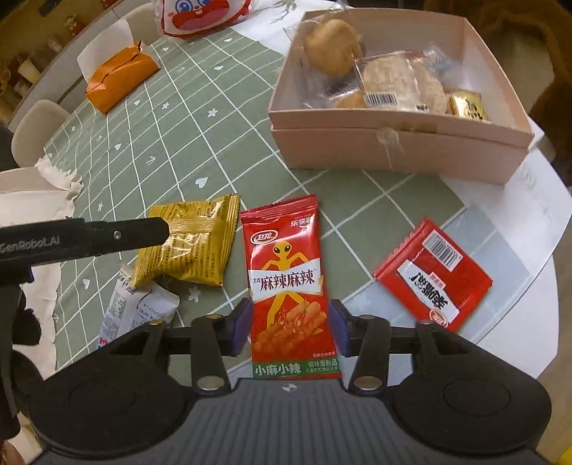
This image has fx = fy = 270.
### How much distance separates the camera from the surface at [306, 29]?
around 0.212 meters

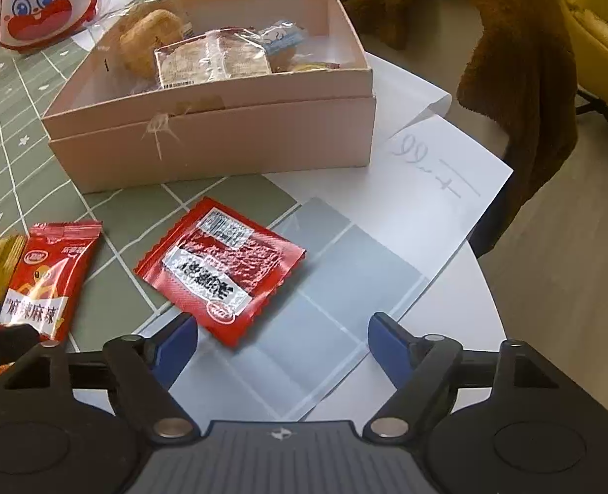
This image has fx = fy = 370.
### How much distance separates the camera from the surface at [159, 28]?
around 0.253 meters

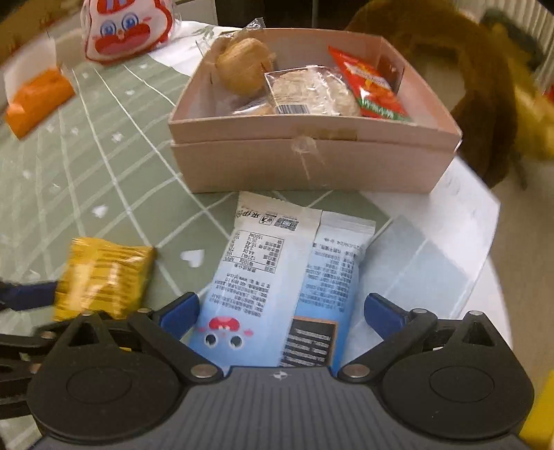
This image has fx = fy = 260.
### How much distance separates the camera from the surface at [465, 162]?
around 0.422 meters

